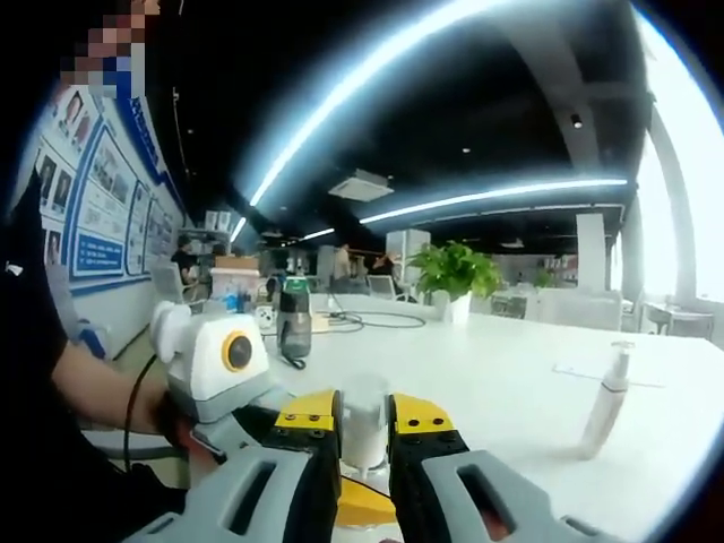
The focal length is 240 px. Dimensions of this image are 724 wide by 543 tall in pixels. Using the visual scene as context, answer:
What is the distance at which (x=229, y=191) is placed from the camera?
13.655ft

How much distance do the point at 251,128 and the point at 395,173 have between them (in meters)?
2.31

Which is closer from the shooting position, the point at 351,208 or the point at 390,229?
the point at 351,208

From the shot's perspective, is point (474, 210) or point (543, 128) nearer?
point (543, 128)

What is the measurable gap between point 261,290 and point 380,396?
1107 mm

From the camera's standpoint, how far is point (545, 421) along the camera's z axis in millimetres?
207

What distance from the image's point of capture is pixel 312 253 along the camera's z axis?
19.230ft

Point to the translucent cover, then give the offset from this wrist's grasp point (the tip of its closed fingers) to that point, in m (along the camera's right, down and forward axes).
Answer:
(364, 421), offset (-0.015, 0.011, -0.029)

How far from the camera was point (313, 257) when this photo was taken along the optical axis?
230.91 inches

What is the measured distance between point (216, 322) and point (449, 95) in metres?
2.73

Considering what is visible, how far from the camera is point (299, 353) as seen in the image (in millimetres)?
441

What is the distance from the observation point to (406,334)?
0.73 m

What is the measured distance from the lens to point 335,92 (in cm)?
180.8

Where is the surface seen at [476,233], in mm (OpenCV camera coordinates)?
(2376, -1044, 5029)

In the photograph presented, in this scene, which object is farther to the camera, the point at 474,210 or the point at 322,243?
the point at 322,243

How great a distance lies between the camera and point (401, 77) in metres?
1.70

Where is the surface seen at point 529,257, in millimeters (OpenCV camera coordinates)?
(3553, -500, 4562)

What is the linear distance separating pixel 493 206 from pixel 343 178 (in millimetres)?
2888
